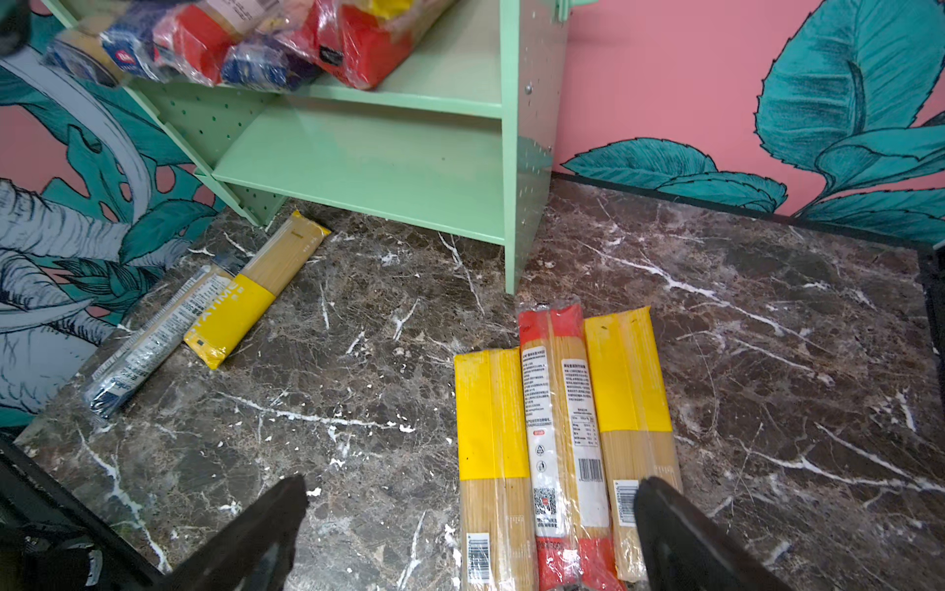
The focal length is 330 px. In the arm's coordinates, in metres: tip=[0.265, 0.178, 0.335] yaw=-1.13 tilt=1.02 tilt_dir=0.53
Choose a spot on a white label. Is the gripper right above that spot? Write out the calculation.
White label: pixel (588, 462)
Going straight down, the gripper lands at: (504, 514)
Gap right in the image ≈ 0.092 m
Gap up in the image ≈ 0.043 m
Image right, in the arm's axes = (cos(yaw), sin(yaw)) = (cos(-1.13), sin(-1.13)) = (0.427, -0.904)
Image up, in the arm's axes = (-sin(yaw), cos(yaw)) = (0.904, 0.427)
Move = gap right · image right + gap up · image up = 0.092 · (0.427, -0.904) + 0.043 · (0.904, 0.427) = (0.078, -0.065) m
Goal = tip + move = (0.265, 0.178) + (0.078, -0.065) = (0.343, 0.113) m
Distance to move = √(0.078² + (-0.065)²) = 0.102 m
Lined up (within 0.02 m)? 0.102 ≥ 0.02, so no
